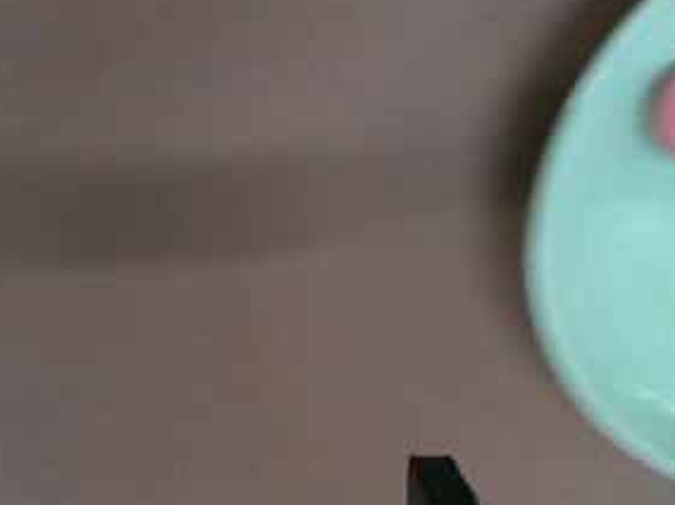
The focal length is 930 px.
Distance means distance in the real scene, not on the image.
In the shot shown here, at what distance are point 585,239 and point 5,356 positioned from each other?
0.607 ft

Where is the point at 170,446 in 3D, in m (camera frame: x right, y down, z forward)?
(-0.058, 0.067, 0.323)

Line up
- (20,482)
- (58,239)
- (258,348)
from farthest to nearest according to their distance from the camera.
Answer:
(20,482), (258,348), (58,239)

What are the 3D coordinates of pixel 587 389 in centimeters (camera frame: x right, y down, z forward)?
(7.1, 3.9, 28.8)

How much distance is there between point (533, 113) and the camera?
0.876ft

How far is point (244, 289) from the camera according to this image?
0.292 m

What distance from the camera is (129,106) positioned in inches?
10.16

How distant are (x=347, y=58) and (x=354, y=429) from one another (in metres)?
0.131

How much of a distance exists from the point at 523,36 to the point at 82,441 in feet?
0.647

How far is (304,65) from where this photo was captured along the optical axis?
25.6cm

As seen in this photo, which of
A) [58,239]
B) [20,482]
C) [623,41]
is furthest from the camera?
[20,482]

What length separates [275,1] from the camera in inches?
9.68

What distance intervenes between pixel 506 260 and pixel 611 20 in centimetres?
7.8

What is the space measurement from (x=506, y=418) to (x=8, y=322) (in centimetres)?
16.6

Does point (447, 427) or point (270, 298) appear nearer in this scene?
point (270, 298)

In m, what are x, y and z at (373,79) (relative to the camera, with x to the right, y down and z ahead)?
(0.010, -0.049, 0.259)

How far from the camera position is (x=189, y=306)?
29.4 cm

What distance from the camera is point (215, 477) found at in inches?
13.01

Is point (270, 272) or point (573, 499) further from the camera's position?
point (573, 499)

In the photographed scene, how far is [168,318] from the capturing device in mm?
296

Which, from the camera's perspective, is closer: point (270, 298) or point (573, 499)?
point (270, 298)

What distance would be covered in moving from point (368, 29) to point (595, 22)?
0.060 m

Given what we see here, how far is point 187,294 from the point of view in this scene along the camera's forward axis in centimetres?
29.1
